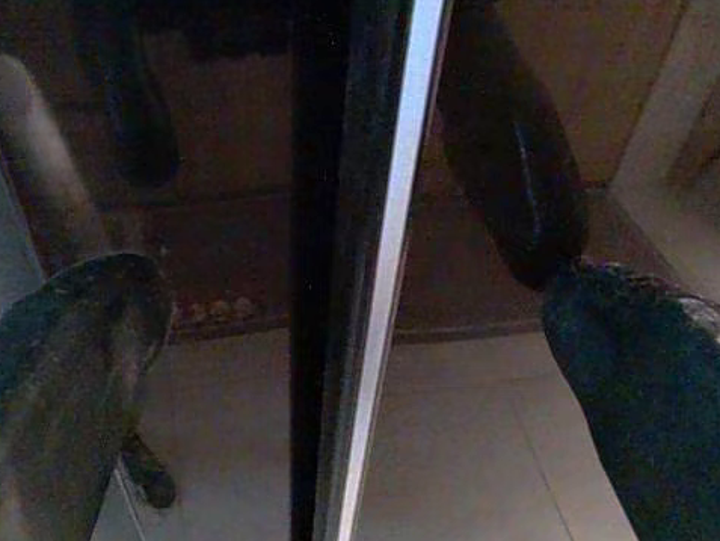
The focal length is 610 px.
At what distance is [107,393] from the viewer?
0.07 m

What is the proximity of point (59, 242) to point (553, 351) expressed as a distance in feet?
0.28

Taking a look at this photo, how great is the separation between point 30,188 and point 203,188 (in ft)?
0.09

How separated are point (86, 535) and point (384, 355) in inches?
2.33

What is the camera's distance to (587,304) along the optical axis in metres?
0.09

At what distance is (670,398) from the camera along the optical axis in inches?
2.90

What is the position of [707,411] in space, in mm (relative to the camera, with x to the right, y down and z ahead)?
(37, 15, 68)

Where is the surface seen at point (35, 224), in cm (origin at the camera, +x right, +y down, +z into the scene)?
(-5.7, -0.8, 10.3)

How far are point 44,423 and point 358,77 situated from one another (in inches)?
2.37

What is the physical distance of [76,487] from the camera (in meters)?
0.07

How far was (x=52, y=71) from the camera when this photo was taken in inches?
3.34

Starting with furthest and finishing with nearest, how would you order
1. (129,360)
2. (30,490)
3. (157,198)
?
(157,198), (129,360), (30,490)

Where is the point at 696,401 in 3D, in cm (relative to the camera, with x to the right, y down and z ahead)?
(3.7, 1.4, 7.0)

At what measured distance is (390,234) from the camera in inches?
3.81

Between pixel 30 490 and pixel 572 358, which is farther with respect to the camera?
pixel 572 358

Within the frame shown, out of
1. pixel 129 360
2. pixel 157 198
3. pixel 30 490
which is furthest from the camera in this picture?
pixel 157 198

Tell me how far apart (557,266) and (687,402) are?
0.04 m

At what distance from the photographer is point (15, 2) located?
79 mm

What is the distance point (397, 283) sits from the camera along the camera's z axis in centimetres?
10.6

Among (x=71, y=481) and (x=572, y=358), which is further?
(x=572, y=358)

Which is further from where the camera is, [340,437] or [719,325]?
[340,437]

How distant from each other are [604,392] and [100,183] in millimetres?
84

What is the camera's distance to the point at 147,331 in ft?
0.28
